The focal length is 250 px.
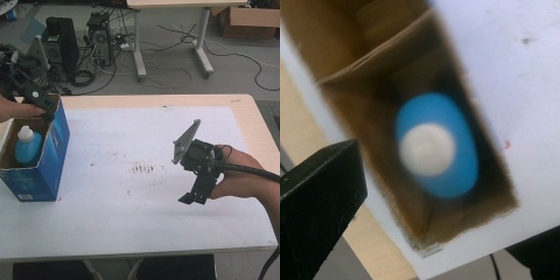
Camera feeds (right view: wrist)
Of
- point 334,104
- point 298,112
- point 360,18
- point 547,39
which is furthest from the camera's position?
point 298,112

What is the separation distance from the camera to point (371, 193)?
0.39 metres

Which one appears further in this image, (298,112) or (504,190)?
(298,112)

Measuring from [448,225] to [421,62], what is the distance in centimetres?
20.6

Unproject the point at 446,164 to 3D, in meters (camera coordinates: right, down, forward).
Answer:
(0.017, 0.015, 0.158)

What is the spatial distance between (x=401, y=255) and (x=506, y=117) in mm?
268

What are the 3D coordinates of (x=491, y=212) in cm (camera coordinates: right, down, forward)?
(5.7, 5.8, 19.4)

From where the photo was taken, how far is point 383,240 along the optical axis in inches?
16.02

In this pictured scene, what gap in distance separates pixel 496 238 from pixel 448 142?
0.27 metres

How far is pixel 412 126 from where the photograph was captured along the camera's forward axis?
161mm

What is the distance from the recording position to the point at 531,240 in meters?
0.46

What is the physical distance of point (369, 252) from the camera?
1.381ft

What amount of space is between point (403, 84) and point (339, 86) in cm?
13.7

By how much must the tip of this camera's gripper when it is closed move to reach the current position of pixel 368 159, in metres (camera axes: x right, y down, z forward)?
(-0.067, 0.007, 0.090)

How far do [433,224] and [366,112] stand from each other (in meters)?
0.12

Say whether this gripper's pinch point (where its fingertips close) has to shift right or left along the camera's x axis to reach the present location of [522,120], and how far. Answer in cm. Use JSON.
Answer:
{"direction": "right", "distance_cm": 10.6}

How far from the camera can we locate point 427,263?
0.40 m

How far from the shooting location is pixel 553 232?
1.480 feet

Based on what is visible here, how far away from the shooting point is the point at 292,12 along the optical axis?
0.21 m

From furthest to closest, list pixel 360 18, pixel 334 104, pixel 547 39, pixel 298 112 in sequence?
pixel 298 112 → pixel 360 18 → pixel 547 39 → pixel 334 104

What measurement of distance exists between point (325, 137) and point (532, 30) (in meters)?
0.32

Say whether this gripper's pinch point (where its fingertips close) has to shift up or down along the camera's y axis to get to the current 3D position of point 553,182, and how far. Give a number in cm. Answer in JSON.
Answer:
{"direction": "down", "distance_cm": 5.2}

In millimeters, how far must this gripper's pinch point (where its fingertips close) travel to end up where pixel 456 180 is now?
73

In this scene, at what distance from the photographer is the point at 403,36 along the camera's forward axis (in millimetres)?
170

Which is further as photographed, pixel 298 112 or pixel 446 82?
pixel 298 112

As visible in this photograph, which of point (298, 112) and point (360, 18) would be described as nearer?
point (360, 18)

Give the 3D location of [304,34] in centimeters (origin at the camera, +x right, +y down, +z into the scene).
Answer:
(-8.8, -8.2, 21.4)
